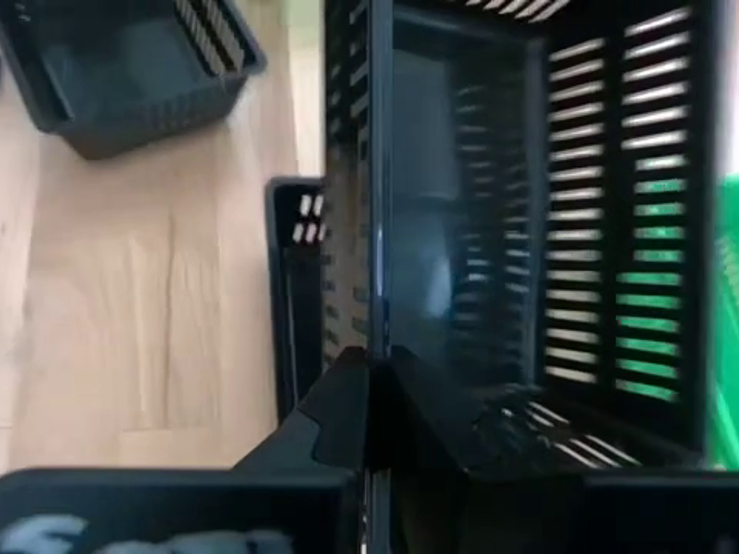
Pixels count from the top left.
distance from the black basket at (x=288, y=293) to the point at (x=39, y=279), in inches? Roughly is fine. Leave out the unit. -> 5
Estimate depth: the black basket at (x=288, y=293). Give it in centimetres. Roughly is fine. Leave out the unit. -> 26
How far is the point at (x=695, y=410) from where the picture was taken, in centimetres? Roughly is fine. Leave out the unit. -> 15
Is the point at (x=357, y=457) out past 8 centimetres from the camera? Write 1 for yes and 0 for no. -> 0
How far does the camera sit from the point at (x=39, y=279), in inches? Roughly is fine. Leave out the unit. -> 9
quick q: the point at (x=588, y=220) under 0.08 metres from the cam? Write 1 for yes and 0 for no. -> 0
